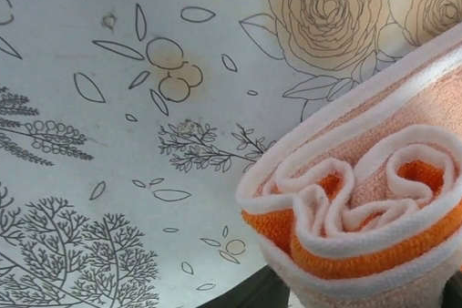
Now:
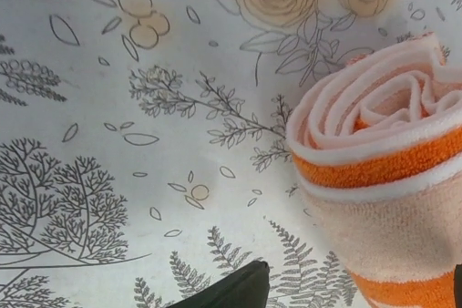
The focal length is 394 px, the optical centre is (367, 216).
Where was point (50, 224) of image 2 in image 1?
[80, 278]
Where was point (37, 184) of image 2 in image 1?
[66, 241]
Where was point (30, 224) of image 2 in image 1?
[60, 278]
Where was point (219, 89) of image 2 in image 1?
[257, 141]
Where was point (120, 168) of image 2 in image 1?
[150, 224]
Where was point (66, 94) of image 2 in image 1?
[93, 152]
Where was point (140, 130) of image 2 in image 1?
[171, 186]
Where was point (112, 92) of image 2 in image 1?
[140, 148]
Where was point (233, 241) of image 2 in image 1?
hidden
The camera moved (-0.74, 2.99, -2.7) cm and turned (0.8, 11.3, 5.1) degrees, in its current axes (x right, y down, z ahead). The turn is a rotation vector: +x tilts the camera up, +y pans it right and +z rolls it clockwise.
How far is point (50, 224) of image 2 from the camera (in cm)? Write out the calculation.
Match in image 1: (80, 278)
Lens distortion: small
With the camera's turn undone = (80, 278) rotated by (-0.8, -11.3, -5.1) degrees = (-53, 330)
Parallax in y = 330 − 224 = 106 px
Pixels from centre = 330 − 216 = 114 px
Depth = (focal length × move down − pixels from centre × move ahead) / parallax = (394 × 2.99 − 114 × (-2.7)) / 106 = (1178.06 − (-307.8)) / 106 = 1485.86 / 106 = 14.0 cm
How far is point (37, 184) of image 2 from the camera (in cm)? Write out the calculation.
Match in image 1: (66, 241)
Lens distortion: small
With the camera's turn undone = (66, 241) rotated by (-0.8, -11.3, -5.1) degrees = (-77, 288)
Parallax in x = -77 − 37 = -114 px
Pixels from centre = -77 − 367 = -444 px
Depth = (focal length × move right − pixels from centre × move ahead) / parallax = (394 × (-0.74) − (-444) × (-2.7)) / (-114) = (-291.56 − 1198.8) / (-114) = -1490.36 / (-114) = 13.1 cm
